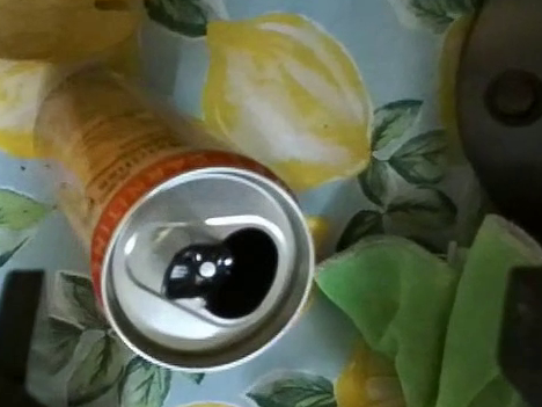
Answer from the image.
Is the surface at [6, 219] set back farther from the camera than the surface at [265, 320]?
Yes
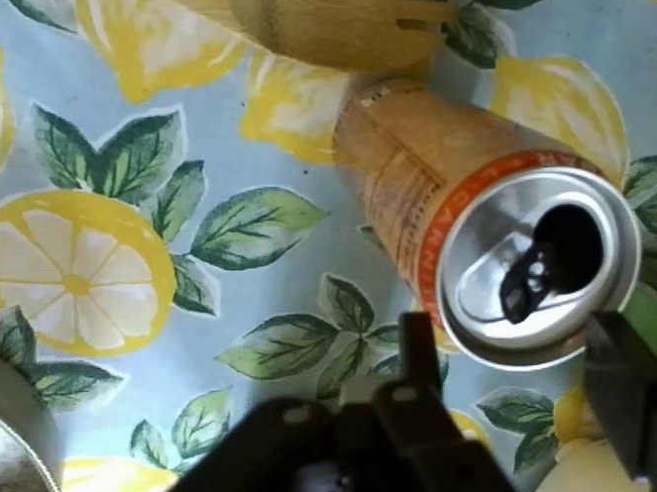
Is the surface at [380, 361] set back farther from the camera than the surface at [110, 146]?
Yes
